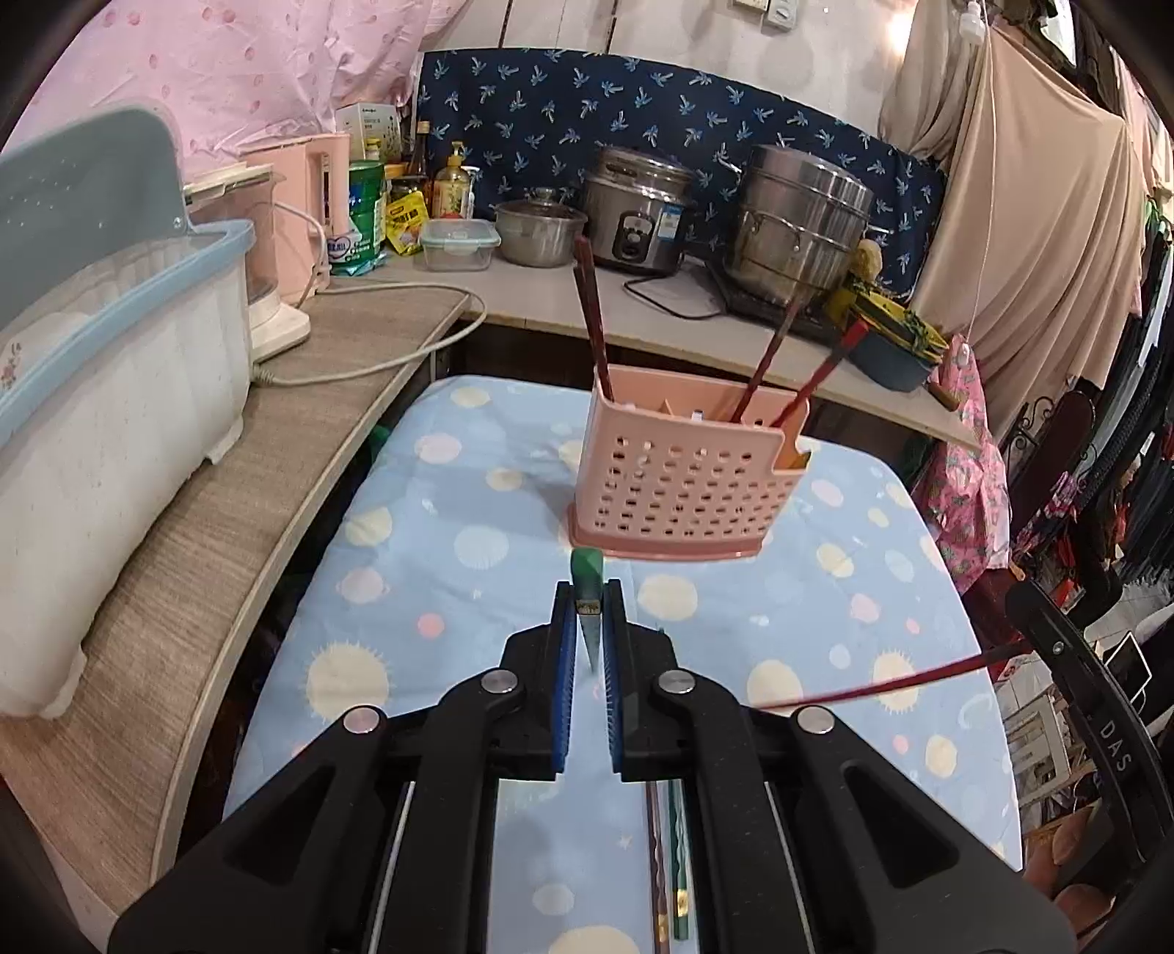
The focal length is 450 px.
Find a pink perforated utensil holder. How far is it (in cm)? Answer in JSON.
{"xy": [674, 481], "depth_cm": 33.2}
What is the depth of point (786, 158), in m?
0.629
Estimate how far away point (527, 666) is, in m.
0.088
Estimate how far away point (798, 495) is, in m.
0.491
